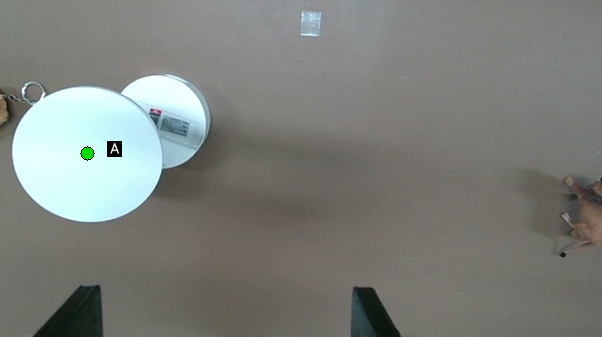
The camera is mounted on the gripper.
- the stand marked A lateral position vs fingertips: 126 millimetres to the left.
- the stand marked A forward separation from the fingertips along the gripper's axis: 185 millimetres.
